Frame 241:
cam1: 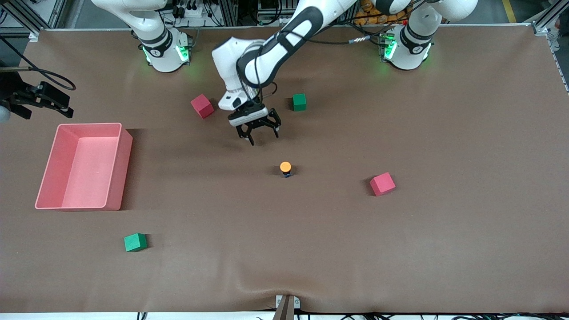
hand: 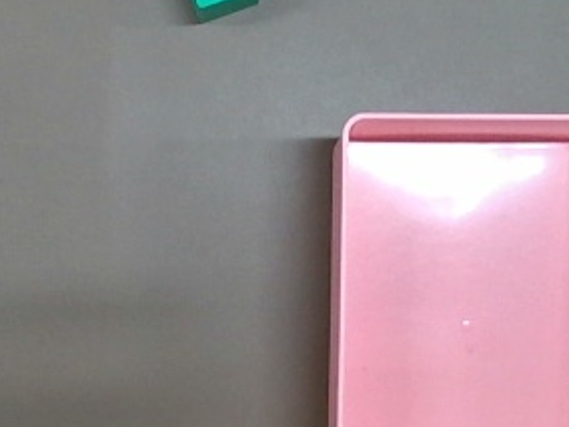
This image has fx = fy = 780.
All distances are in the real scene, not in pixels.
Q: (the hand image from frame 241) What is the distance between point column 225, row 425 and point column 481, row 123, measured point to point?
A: Looks like 30.7 cm.
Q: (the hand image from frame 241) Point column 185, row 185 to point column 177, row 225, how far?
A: Estimated: 3.2 cm.
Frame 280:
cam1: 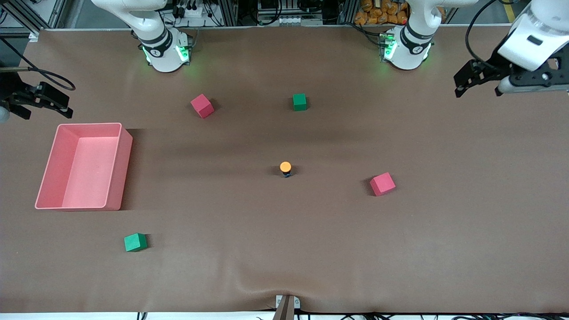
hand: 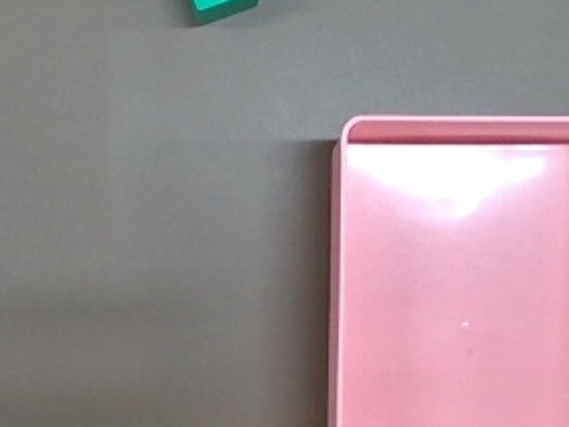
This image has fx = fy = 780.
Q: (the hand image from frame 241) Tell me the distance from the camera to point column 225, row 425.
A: Point column 225, row 425 sits about 62.6 cm away.
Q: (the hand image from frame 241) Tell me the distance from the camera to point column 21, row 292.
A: 61.0 cm or so.
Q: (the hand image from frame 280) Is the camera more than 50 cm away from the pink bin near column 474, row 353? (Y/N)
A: Y
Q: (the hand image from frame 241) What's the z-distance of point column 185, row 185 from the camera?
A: Approximately 61.9 cm.
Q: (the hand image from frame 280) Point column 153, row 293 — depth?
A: Close to 61.9 cm.
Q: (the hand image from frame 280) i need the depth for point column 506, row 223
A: It's 64.0 cm away.
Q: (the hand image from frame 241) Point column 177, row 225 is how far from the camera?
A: Roughly 61.9 cm.
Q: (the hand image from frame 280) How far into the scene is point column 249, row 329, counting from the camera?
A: It's roughly 62.6 cm from the lens.
